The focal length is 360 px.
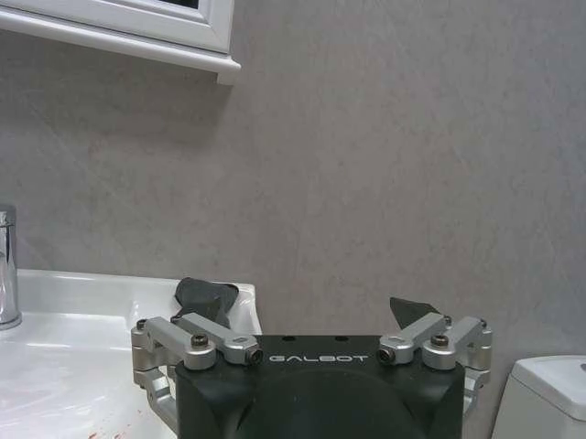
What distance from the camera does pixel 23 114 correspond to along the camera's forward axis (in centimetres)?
57.1

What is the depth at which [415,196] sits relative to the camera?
2.455ft

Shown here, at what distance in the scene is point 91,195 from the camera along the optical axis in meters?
0.617

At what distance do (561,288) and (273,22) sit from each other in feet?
3.006

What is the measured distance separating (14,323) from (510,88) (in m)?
1.023

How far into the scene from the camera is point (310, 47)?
2.123 ft

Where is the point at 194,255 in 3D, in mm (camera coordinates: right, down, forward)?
(-179, 66, 679)

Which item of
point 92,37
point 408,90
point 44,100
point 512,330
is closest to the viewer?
point 92,37

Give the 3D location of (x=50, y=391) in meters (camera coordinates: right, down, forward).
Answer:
(-0.339, 0.244, 0.503)

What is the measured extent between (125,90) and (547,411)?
3.569ft

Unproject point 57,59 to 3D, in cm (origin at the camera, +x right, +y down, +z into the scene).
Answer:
(-37.0, -25.9, 56.6)

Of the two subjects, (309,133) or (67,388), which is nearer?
(67,388)

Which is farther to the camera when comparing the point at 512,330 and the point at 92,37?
the point at 512,330

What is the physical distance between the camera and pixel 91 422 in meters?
0.479

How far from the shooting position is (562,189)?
2.702ft

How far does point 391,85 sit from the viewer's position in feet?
2.271

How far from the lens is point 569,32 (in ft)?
2.454

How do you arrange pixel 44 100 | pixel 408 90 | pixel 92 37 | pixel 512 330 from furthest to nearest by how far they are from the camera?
1. pixel 512 330
2. pixel 408 90
3. pixel 44 100
4. pixel 92 37

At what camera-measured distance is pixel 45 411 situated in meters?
0.489

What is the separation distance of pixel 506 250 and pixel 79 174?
905mm

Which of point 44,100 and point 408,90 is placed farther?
point 408,90

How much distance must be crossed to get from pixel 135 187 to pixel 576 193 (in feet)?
3.186

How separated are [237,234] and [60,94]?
0.376 m
